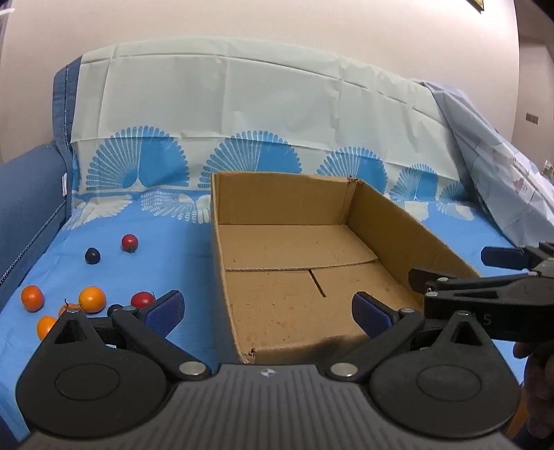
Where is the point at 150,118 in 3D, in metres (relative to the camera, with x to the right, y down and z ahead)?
(-0.292, -0.278, 0.538)

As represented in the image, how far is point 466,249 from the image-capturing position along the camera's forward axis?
557 millimetres

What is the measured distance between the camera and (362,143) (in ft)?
2.353

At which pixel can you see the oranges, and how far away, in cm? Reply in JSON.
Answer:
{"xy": [92, 299], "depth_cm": 27.5}

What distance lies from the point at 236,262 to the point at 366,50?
0.900 meters

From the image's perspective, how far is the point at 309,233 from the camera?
49.1cm

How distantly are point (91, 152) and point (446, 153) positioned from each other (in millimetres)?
1192

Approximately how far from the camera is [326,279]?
377 mm

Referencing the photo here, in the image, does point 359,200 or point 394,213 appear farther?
point 359,200

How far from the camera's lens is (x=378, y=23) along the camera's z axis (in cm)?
68.5

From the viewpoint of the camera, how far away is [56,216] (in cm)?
43.9

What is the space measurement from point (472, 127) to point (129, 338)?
1134 millimetres

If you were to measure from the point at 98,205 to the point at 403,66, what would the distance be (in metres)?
1.175

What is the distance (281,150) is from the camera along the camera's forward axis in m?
0.660

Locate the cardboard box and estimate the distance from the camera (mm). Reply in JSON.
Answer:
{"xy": [298, 277], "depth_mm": 378}

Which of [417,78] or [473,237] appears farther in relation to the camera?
[417,78]

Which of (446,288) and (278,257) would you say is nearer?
(446,288)

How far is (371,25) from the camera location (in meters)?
0.686

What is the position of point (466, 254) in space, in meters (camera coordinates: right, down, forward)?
(0.518, 0.059, 0.534)
